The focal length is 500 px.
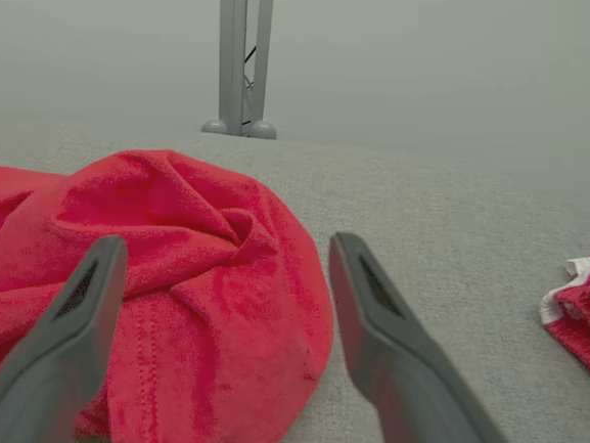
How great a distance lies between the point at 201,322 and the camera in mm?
187

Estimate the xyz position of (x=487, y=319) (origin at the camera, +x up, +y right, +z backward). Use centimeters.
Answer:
(-5.2, 10.1, -29.0)

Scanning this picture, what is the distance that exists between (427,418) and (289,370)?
12.5cm

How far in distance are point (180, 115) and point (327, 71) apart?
22.1 centimetres

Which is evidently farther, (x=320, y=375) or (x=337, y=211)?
(x=337, y=211)

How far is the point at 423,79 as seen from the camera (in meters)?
0.699

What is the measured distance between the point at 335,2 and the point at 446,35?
0.146 metres

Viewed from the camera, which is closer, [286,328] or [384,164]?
[286,328]

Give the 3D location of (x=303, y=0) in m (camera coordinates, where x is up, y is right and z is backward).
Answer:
(0.282, 0.009, -0.644)

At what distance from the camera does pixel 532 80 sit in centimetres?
69.5

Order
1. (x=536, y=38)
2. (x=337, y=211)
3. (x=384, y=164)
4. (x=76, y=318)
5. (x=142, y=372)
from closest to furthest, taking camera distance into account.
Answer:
(x=76, y=318), (x=142, y=372), (x=337, y=211), (x=384, y=164), (x=536, y=38)

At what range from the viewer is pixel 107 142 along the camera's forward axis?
40.2 centimetres

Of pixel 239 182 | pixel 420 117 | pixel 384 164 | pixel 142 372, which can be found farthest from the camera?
pixel 420 117

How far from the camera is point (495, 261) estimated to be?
33.4 centimetres

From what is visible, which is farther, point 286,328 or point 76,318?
point 286,328

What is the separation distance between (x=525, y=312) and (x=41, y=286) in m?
0.252

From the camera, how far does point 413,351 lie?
0.270ft

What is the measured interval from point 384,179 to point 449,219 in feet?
0.195

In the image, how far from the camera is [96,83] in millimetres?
702

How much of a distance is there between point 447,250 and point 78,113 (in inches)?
23.91

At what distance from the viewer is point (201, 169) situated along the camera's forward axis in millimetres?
217

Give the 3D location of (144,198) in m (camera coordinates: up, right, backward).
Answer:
(0.009, -0.063, -0.204)

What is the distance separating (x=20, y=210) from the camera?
19.3 centimetres
